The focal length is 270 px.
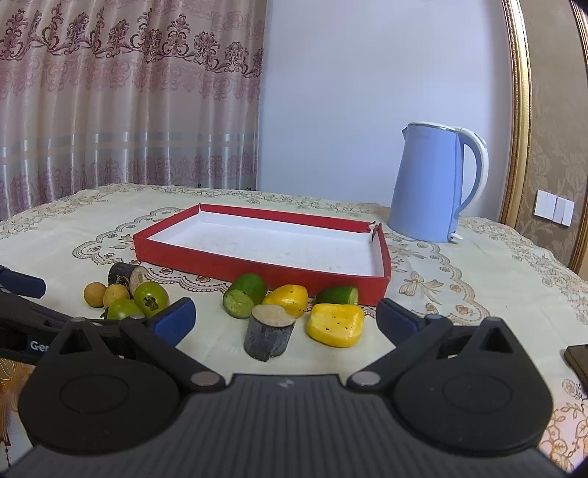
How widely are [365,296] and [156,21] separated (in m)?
1.310

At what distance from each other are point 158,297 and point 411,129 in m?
0.521

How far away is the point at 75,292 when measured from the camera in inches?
9.25

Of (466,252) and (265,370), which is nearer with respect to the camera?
(265,370)

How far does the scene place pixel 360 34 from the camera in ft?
3.295

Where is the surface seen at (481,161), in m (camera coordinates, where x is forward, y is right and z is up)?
(0.394, 0.357, 0.130)

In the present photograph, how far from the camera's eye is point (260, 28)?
1.226m

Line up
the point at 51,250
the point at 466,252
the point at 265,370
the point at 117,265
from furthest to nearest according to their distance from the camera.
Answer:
the point at 466,252, the point at 51,250, the point at 117,265, the point at 265,370

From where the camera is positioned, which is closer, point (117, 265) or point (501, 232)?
point (117, 265)

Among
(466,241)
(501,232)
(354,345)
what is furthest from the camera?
(501,232)

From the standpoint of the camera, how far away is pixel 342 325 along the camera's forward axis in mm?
214

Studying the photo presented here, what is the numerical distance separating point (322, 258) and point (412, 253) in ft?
0.536

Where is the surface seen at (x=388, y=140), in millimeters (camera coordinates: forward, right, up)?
(1099, 453, 407)

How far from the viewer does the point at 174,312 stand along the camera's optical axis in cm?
10.5

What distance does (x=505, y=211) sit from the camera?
2.360 ft

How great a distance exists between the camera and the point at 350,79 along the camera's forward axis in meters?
1.107

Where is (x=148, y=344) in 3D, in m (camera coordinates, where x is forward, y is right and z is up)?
(0.068, -0.040, -0.033)

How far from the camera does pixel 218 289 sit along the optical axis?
28.7 centimetres

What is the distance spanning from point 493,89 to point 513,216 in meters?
0.491

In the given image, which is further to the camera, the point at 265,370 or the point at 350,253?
the point at 350,253

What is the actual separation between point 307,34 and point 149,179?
1056 millimetres

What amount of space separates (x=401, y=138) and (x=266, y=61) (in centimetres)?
83.8

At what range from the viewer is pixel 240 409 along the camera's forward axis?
0.153 feet
